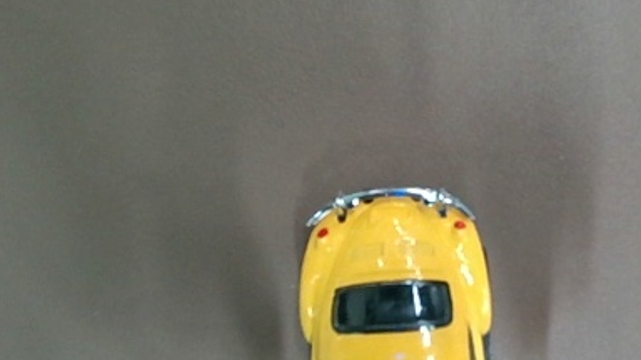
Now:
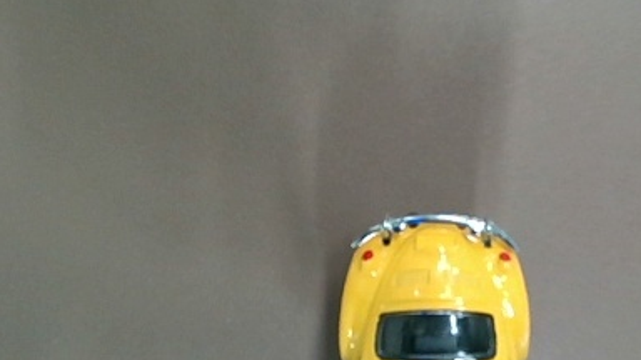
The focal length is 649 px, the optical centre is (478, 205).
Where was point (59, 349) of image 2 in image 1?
[95, 324]
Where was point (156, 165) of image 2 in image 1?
[201, 102]
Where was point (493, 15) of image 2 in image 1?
out of view
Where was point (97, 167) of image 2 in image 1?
[133, 105]
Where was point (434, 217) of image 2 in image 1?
moved
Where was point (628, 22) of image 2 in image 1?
out of view
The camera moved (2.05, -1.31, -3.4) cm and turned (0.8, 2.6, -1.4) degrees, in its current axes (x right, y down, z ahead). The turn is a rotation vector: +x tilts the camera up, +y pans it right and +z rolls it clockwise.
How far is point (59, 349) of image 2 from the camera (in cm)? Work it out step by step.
Match in image 1: (95, 324)
Lens distortion: small
With the camera's turn undone = (95, 324) rotated by (-0.8, -2.6, 1.4) degrees = (50, 327)
Shift in y = 327 - 349 = -22 px
Pixels from centre = 327 - 205 = 122 px
Depth = (focal length × move down - pixels from centre × move ahead) / shift = (649 × (-1.31) - 122 × (-3.4)) / (-22) = (-850.19 - (-414.8)) / (-22) = -435.39 / (-22) = 19.8 cm
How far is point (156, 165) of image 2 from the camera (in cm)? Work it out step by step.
Match in image 1: (201, 102)
Lens distortion: small
With the camera's turn undone = (201, 102) rotated by (-0.8, -2.6, 1.4) degrees = (169, 102)
Shift in y = 102 - 165 = -63 px
Pixels from centre = 102 - 205 = -103 px
Depth = (focal length × move down - pixels from centre × move ahead) / shift = (649 × (-1.31) - (-103) × (-3.4)) / (-63) = (-850.19 - 350.2) / (-63) = -1200.39 / (-63) = 19.1 cm
